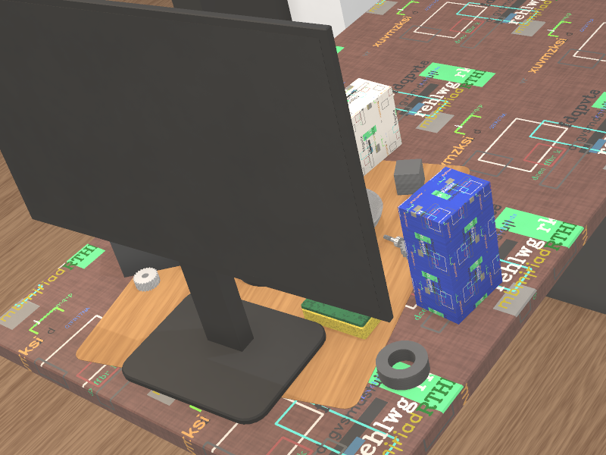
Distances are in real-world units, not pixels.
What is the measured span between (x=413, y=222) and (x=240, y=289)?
0.970ft

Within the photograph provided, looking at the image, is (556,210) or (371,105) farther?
(371,105)

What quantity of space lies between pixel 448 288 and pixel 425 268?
36 mm

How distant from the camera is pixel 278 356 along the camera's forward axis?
1.238 m

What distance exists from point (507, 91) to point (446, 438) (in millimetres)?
868

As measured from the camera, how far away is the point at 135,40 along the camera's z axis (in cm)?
98.7

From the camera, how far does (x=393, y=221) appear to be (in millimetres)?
1414

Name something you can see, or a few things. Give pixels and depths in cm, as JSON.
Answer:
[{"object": "monitor", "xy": [198, 177], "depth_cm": 106.9}, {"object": "box", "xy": [451, 243], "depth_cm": 116.6}]

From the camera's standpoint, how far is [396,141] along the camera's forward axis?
1.546 m

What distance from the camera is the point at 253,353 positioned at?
1252 mm

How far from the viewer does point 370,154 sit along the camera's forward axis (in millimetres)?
1508

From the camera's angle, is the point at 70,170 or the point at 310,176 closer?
the point at 310,176

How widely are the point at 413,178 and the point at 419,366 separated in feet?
1.155

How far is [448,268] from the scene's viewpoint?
46.42 inches

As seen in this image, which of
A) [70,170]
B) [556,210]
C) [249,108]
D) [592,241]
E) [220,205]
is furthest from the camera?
[592,241]

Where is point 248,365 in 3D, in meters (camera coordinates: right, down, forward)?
(-0.066, 0.164, 1.237)

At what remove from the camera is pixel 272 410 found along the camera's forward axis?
118.6 cm

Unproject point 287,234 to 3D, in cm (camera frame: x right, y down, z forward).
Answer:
(-1.6, 0.7, 104.3)
